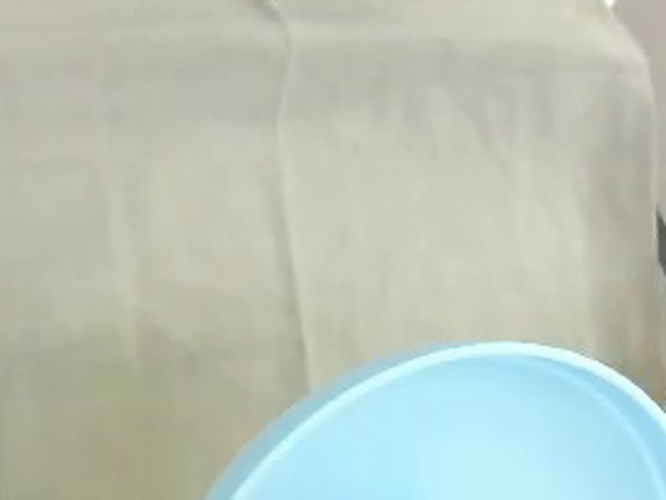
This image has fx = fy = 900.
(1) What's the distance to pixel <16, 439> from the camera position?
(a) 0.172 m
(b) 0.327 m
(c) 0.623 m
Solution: b
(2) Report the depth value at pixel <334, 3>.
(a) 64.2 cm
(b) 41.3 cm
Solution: b
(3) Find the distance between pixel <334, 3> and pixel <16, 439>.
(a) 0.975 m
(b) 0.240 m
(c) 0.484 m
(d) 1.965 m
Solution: b
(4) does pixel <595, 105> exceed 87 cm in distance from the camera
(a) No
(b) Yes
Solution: a
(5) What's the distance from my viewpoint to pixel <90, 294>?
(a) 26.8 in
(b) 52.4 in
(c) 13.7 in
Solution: c
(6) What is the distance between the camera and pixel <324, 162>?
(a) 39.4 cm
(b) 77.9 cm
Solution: a
